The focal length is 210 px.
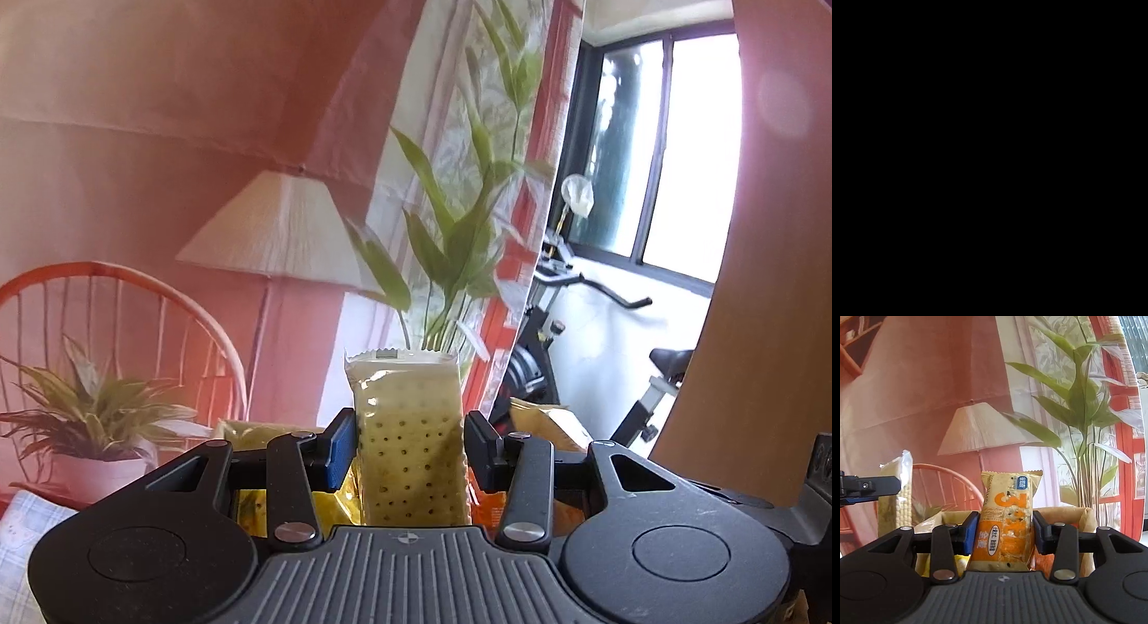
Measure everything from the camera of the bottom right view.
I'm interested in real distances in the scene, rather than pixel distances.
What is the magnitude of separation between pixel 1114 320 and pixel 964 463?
24.73 inches

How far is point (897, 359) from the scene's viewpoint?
50.0 cm

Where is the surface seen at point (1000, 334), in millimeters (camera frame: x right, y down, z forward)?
(12, -362, 465)

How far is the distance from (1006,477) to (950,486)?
44.7cm

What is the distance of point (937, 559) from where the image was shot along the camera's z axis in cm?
6.7

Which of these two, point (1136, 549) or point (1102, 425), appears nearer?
point (1136, 549)

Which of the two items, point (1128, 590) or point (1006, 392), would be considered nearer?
point (1128, 590)

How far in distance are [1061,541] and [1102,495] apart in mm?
532

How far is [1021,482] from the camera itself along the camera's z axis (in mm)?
139

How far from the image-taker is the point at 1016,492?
133 mm

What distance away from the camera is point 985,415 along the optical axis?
517 mm

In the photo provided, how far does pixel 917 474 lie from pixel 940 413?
187 millimetres

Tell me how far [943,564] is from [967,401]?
0.498m

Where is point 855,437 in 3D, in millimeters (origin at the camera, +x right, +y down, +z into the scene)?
(-459, -103, 566)

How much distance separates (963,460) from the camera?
0.550m

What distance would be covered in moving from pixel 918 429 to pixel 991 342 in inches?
12.15

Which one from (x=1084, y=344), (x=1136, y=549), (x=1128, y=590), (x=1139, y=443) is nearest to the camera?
(x=1128, y=590)

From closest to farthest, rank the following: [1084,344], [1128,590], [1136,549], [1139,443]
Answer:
[1128,590] < [1136,549] < [1084,344] < [1139,443]

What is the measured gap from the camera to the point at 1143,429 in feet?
1.586

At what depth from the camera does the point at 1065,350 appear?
1.514 ft

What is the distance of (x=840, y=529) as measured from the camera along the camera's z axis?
0.652m

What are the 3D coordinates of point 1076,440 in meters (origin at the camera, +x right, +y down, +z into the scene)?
(0.216, -0.078, 0.512)
